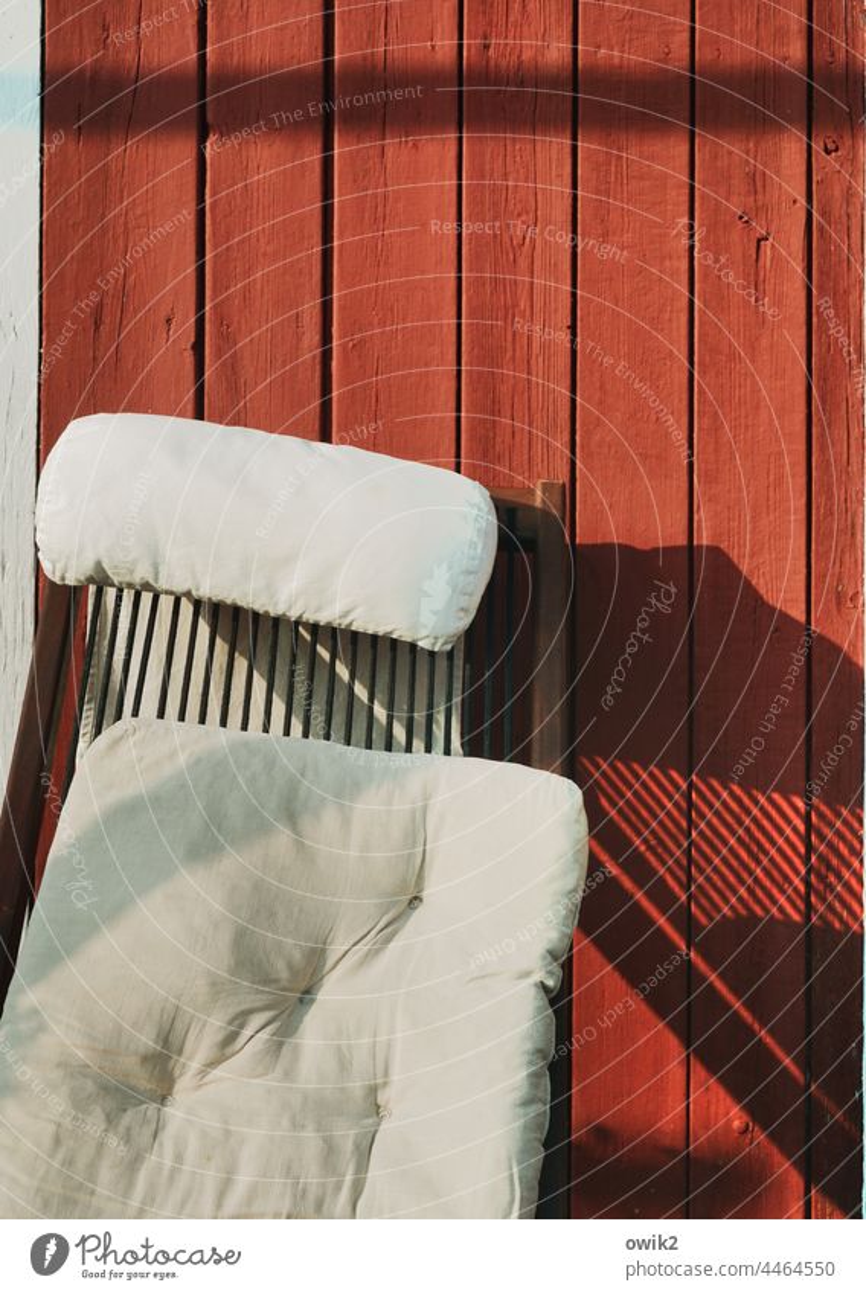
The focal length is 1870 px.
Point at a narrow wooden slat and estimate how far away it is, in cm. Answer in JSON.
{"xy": [84, 680], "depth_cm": 183.5}
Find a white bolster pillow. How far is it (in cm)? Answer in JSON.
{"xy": [266, 523], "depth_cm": 171.4}
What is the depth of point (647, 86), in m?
2.029
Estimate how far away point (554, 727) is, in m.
1.780
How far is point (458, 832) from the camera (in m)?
1.684
